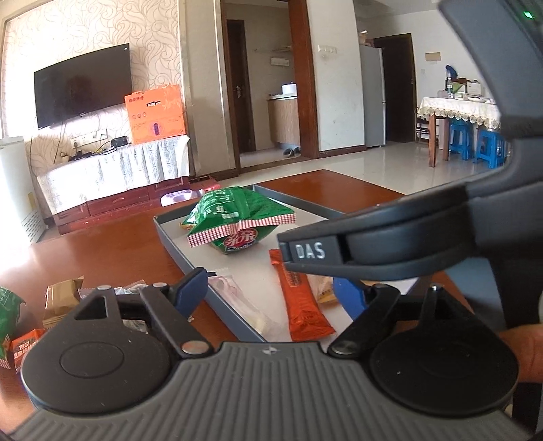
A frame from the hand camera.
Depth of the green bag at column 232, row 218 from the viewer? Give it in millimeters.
Estimated at 269mm.
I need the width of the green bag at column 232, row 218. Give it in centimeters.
About 10.0cm, judging by the image.
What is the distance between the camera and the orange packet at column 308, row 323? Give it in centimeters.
Approximately 17.6cm.
